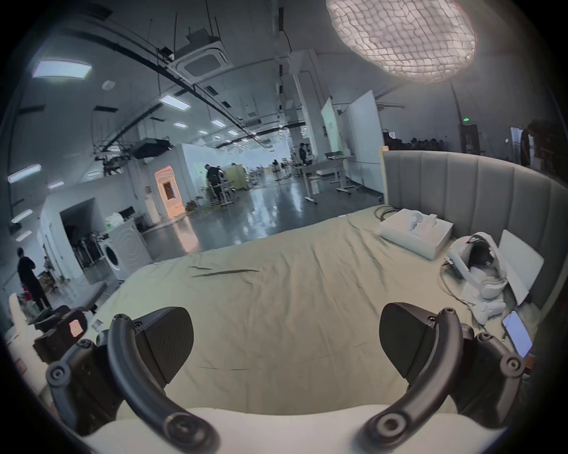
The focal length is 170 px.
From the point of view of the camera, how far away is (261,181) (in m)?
6.407

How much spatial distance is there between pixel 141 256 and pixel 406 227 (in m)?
3.244

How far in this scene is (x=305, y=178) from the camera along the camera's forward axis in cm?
314.7

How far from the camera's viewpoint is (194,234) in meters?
3.415

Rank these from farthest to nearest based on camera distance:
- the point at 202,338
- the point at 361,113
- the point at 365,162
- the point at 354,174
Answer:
the point at 354,174 → the point at 365,162 → the point at 361,113 → the point at 202,338

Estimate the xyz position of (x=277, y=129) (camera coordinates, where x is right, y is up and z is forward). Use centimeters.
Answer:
(-28.6, 412.2, 632.7)

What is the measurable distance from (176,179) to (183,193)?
2.262 ft

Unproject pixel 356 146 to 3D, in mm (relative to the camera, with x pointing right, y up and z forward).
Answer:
(1537, 1704, 3095)

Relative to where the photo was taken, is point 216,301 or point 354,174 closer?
point 216,301

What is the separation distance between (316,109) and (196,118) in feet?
16.196

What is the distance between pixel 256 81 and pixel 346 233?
725.7 centimetres

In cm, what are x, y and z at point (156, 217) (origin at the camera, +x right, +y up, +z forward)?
(-565.4, 41.5, 608.0)

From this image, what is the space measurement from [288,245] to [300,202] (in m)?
2.715

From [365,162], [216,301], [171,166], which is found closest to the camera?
[216,301]

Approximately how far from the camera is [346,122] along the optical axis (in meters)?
3.140

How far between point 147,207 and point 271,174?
5532mm

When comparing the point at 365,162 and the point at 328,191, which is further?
the point at 328,191

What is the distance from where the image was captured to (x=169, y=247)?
3.039 metres

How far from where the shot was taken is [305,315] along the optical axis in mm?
437

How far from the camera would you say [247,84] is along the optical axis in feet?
16.451

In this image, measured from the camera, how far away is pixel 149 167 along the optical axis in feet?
18.884

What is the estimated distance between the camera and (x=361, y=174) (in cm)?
326.5

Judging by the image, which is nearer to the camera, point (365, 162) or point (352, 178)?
point (365, 162)
